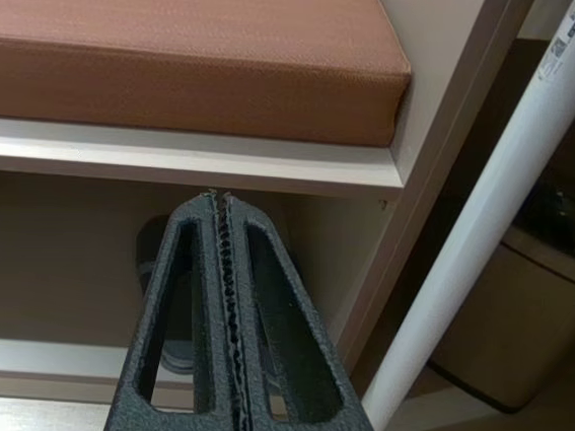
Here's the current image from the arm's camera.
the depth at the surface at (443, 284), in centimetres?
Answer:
62.7
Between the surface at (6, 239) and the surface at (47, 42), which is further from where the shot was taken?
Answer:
surface at (6, 239)
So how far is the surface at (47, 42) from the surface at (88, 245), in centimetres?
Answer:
45.9
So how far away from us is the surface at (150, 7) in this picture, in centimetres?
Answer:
61.8
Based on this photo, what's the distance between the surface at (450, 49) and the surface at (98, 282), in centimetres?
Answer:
57.3
